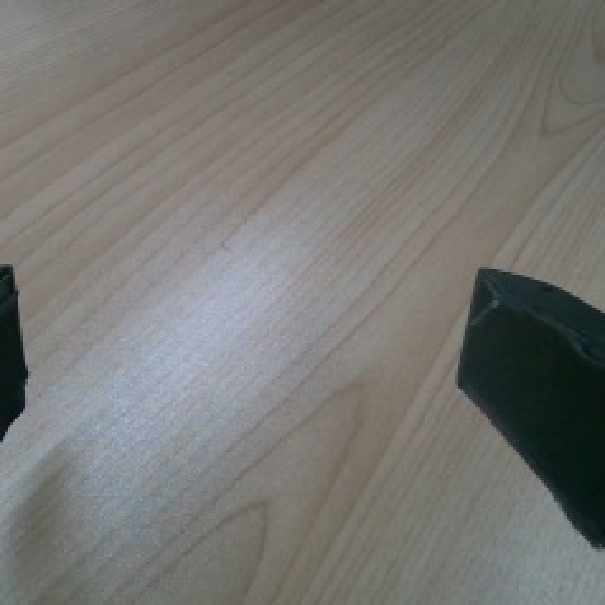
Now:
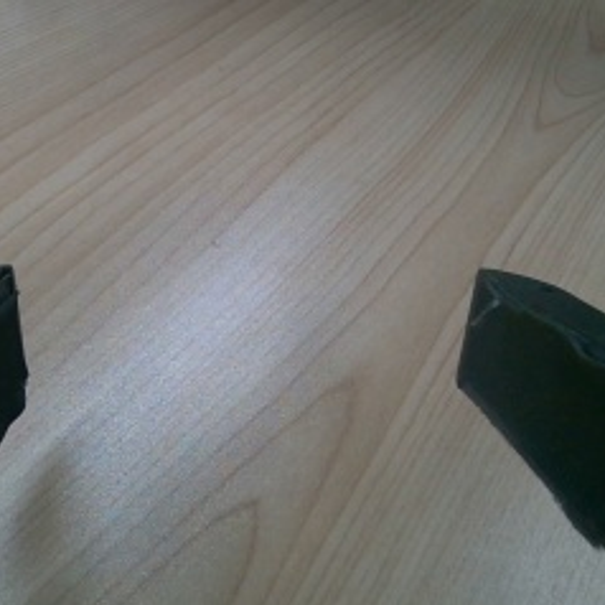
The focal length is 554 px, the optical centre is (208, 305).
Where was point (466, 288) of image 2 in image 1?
[470, 291]
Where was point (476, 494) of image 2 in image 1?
[483, 497]
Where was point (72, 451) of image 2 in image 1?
[83, 450]
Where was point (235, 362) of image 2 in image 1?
[244, 363]
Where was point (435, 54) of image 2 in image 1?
[443, 61]
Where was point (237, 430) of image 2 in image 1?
[247, 431]
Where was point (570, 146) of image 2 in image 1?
[576, 153]
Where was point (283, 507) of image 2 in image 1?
[292, 507]
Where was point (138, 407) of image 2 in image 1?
[149, 408]
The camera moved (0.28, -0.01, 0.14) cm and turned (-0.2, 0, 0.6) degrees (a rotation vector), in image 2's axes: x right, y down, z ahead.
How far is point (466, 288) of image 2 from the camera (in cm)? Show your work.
Match in image 1: (470, 291)
Lens distortion: small
Corrected for the turn = (470, 291) rotated by (0.2, 0, -0.6) degrees = (470, 286)
Shift in x = 470 - 466 = 4 px, too small to triangulate
Estimated depth ≈ 16.0 cm
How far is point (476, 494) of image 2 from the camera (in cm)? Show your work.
Match in image 1: (483, 497)
Lens distortion: small
Corrected for the turn = (483, 497) rotated by (0.2, 0, -0.6) degrees = (485, 492)
Shift in x = 485 - 476 = 9 px, too small to triangulate
Estimated depth ≈ 12.7 cm
